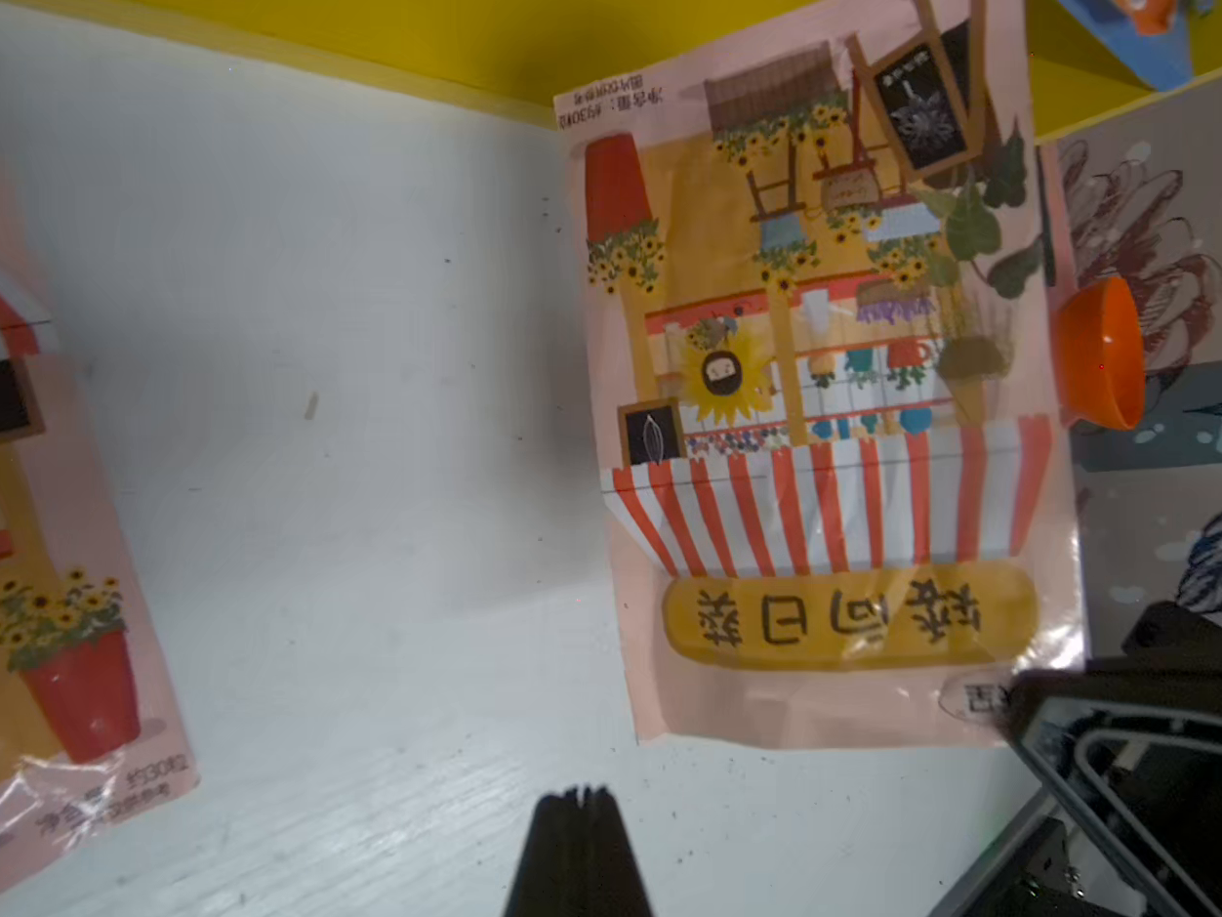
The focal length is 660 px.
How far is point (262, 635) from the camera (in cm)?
17.4
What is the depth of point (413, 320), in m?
0.206
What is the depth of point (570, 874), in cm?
7.7
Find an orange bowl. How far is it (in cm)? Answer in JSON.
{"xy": [1099, 326], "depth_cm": 48.4}
